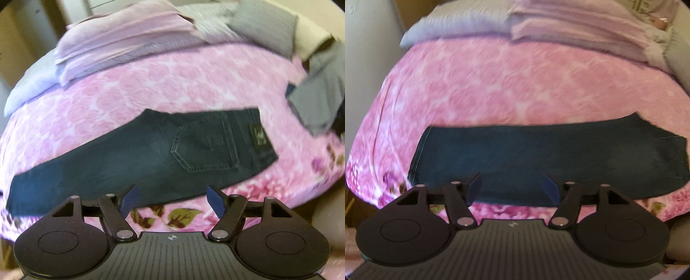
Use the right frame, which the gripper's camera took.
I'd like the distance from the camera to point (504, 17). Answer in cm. 57.7 centimetres
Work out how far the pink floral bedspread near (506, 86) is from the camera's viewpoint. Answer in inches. 20.2 inches
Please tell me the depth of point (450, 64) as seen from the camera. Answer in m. 0.574 metres
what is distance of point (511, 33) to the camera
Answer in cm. 62.3 centimetres
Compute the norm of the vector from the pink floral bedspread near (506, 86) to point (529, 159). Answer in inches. 10.5 inches
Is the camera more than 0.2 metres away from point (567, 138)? Yes
